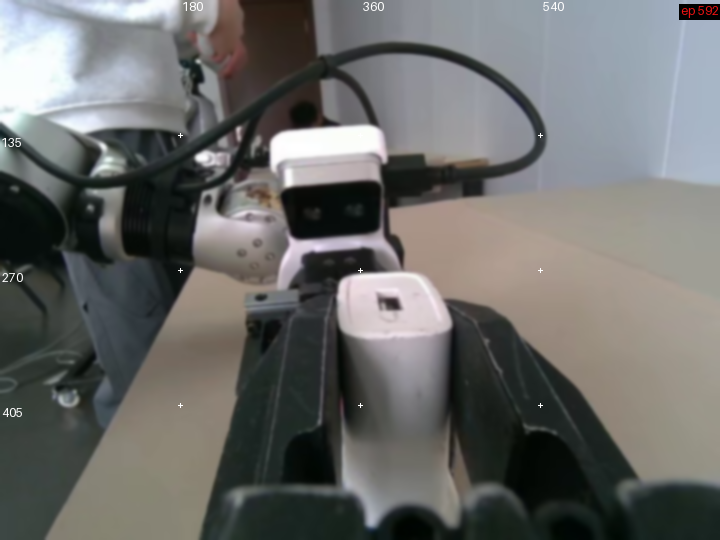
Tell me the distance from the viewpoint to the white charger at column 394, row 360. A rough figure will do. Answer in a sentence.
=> The white charger at column 394, row 360 sits about 8 cm away.
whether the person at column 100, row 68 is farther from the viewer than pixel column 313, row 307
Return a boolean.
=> true
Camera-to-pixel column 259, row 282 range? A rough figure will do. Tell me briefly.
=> Depth: 28 cm.
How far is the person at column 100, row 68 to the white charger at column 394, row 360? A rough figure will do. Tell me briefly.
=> 82 cm
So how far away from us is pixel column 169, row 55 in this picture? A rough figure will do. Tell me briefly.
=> Depth: 78 cm.
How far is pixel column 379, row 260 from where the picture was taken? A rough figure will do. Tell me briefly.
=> About 21 cm from the camera.
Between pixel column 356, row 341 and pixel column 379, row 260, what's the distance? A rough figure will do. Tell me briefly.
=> approx 13 cm
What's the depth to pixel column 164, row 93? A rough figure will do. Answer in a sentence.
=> I'd estimate 78 cm.
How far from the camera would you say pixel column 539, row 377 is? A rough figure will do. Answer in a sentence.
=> I'd estimate 7 cm.
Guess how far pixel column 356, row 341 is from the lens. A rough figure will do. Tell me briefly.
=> 8 cm.
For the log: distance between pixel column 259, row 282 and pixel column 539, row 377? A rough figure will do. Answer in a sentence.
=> I'd say 23 cm.
